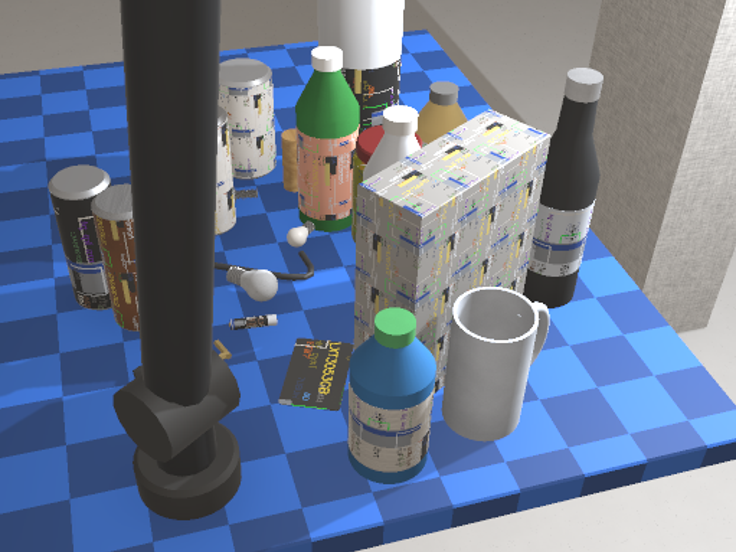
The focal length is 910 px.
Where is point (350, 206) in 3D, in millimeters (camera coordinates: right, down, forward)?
(-18, -74, 978)

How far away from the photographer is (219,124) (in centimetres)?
89.7

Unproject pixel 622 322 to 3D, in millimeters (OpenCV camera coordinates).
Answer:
(247, 45, 880)

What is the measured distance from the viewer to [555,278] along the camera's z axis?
870mm

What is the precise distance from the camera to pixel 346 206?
3.190ft

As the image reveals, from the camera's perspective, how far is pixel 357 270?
2.383ft

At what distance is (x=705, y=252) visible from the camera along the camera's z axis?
202.7 cm

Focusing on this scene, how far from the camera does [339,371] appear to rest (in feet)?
2.68

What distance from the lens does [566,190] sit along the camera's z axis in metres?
0.81

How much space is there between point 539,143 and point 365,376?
0.24 meters

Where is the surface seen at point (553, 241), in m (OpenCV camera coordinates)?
(0.172, -0.032, 0.843)

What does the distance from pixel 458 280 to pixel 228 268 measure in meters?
0.29

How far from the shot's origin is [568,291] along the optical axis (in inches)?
34.95

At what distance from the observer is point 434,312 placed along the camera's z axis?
726 mm

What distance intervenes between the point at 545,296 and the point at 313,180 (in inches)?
10.42
